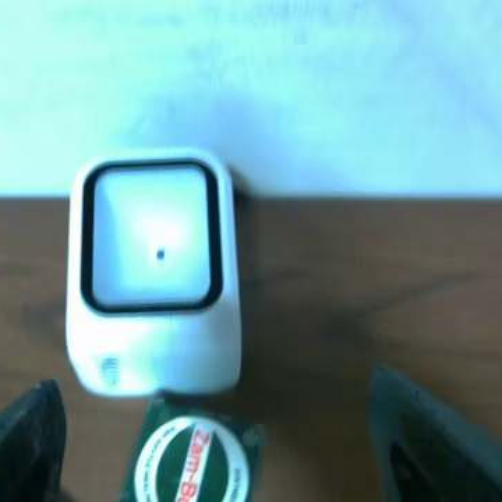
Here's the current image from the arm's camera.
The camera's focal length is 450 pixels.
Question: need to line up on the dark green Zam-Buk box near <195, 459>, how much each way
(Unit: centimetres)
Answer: 0.5 centimeters to the left / 11.7 centimeters down

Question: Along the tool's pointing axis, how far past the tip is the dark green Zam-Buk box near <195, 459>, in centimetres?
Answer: 8.8 centimeters

